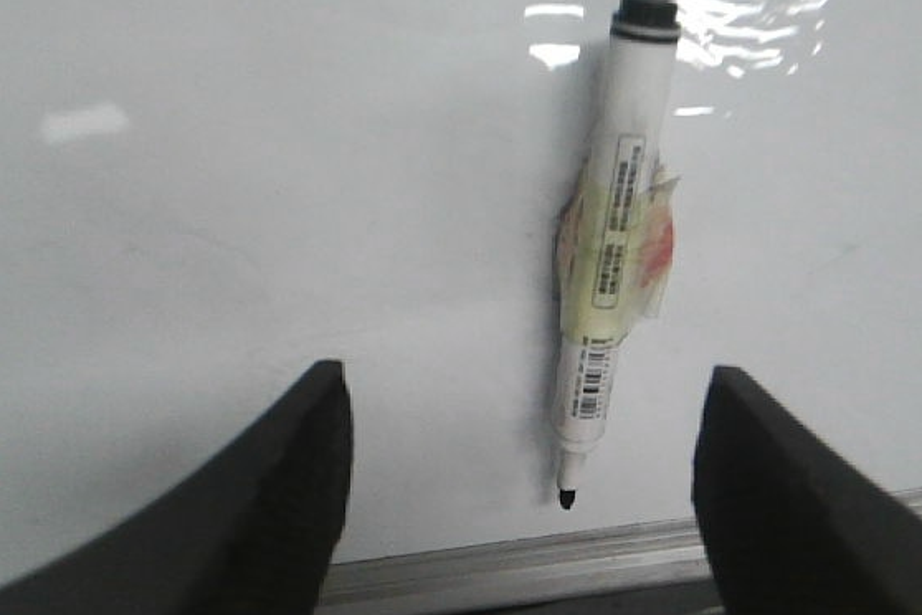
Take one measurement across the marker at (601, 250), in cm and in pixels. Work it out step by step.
Physical span ~ 2.9 cm
Edge pixels: (557, 249), (669, 254)
Apparent span = sqrt((669 - 557)**2 + (254 - 249)**2) = 112 px
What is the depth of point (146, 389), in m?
0.223
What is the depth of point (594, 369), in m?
0.204
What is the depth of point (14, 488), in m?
0.229
